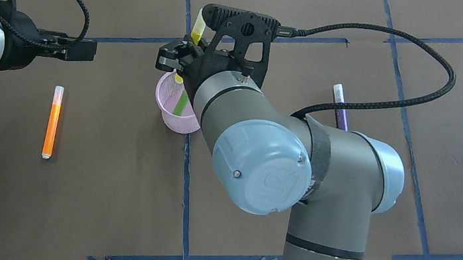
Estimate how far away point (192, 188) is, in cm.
79.5
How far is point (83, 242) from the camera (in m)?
0.765
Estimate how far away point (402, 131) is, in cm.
83.5
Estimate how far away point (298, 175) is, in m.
0.397
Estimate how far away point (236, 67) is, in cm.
49.1
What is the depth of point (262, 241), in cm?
76.5
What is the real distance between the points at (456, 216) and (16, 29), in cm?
75.2
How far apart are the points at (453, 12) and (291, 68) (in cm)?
36.0
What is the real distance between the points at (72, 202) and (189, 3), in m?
0.438
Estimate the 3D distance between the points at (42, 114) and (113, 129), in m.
0.132
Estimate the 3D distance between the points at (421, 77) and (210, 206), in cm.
46.6
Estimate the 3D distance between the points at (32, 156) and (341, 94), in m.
0.570
